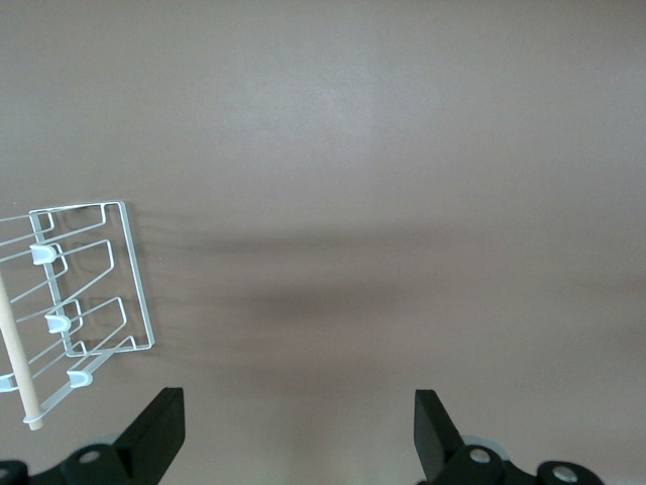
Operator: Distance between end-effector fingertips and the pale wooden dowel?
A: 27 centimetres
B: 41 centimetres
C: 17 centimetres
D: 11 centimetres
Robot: B
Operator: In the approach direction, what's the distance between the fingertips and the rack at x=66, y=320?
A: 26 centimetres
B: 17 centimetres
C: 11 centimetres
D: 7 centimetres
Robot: A
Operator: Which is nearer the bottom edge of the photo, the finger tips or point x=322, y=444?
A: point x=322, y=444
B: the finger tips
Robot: A
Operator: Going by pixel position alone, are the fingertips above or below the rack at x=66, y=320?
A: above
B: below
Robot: B
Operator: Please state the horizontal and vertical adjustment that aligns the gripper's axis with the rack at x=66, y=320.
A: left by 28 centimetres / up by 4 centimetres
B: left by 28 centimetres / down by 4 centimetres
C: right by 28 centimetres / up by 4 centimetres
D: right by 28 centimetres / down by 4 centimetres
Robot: B
